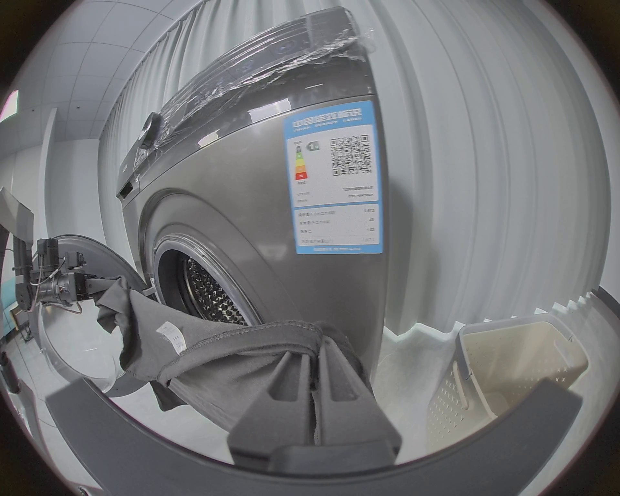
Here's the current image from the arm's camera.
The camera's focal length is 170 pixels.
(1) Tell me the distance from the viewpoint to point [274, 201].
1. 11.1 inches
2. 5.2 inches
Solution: 2
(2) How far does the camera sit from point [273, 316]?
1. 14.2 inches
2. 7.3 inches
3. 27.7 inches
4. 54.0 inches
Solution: 2
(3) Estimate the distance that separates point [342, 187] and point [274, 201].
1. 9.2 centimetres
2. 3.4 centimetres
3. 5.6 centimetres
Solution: 3
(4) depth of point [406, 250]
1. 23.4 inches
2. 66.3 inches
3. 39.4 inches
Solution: 1
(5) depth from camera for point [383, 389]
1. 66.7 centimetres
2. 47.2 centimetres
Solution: 2
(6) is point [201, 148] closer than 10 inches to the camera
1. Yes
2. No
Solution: 1
